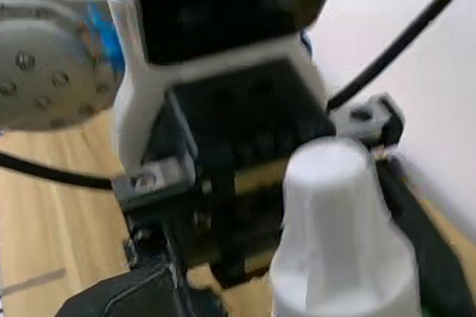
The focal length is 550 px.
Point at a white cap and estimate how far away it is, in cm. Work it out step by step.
Location: (342, 270)
Edges: (270, 273), (412, 250)
Size in the image = √((412 - 270)² + (273 - 250)²) = 144 px
Physical size ≈ 2.6 cm
Distance = focal length × physical size / size in the image = 550 × 2.6 / 144 = 9.9 cm
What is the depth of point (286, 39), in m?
0.14
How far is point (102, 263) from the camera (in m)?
0.42
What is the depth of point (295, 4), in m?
0.12
